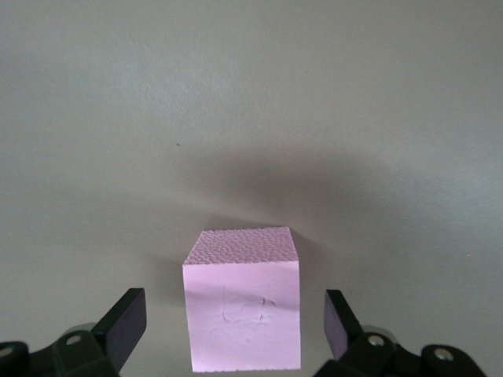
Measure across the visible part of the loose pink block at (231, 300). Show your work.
Real size ≈ 6.0 cm
Edge pixels: (186, 302), (299, 298)
Size in pixels = √((299 - 186)² + (302 - 298)²) = 113 px
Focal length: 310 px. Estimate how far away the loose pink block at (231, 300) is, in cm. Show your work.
Distance = focal length × real size / size in pixels = 310 × 6.0 / 113 = 16.5 cm
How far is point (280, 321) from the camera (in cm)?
16.0
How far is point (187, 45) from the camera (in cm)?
19.4
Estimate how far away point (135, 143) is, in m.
0.20
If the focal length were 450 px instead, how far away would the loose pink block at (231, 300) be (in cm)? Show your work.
Distance = focal length × real size / size in pixels = 450 × 6.0 / 113 = 23.9 cm
